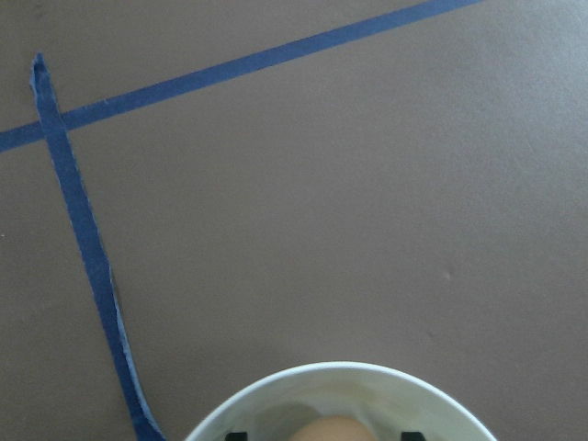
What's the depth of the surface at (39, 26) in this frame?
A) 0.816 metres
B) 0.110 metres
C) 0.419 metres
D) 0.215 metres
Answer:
D) 0.215 metres
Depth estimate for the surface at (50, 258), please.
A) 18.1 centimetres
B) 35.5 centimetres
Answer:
A) 18.1 centimetres
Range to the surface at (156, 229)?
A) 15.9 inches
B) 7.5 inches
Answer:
B) 7.5 inches
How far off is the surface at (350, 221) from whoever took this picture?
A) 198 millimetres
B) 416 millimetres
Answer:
A) 198 millimetres
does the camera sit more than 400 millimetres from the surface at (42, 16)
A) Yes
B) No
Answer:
B) No
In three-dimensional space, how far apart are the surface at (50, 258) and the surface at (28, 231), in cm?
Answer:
1.6 centimetres
